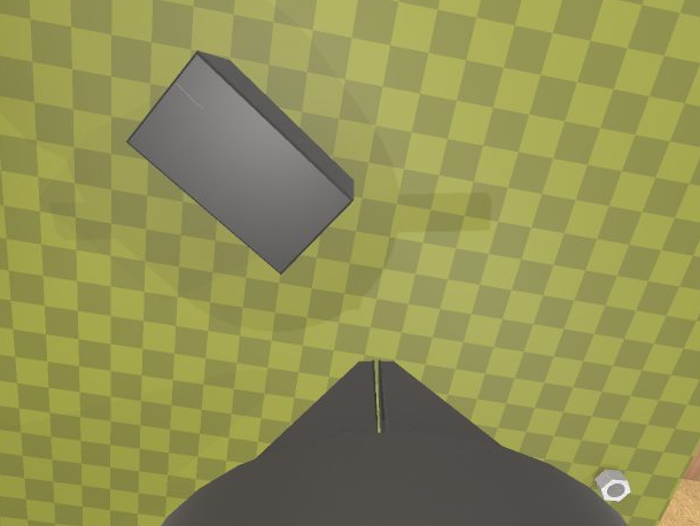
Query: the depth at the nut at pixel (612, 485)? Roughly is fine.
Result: 17cm
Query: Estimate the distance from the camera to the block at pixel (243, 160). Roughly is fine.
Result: 10cm
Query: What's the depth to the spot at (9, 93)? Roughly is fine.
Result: 13cm
